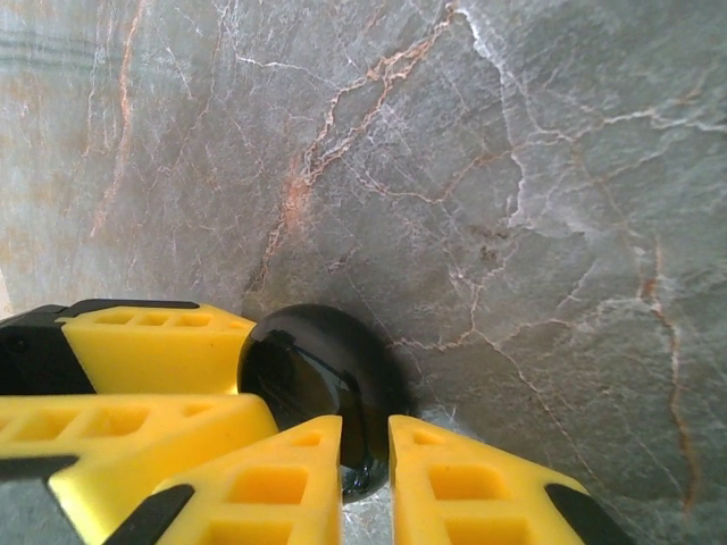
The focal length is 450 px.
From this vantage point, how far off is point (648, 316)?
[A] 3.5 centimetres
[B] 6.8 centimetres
[B]
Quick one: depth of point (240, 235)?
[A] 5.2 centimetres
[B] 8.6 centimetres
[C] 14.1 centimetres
[C]
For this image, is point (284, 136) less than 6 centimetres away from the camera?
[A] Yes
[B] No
[B]
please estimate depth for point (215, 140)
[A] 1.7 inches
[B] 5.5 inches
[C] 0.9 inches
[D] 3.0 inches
[B]
